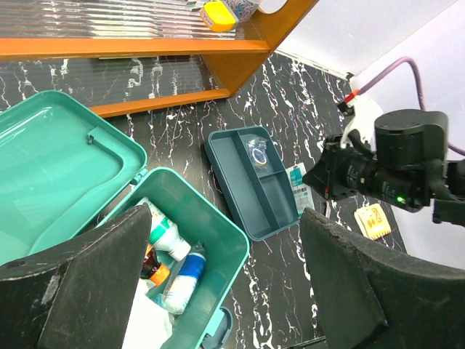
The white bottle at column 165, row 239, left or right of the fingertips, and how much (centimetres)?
Estimate: 8 centimetres to the left.

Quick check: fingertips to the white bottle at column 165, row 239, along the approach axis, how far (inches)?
4 inches ahead.

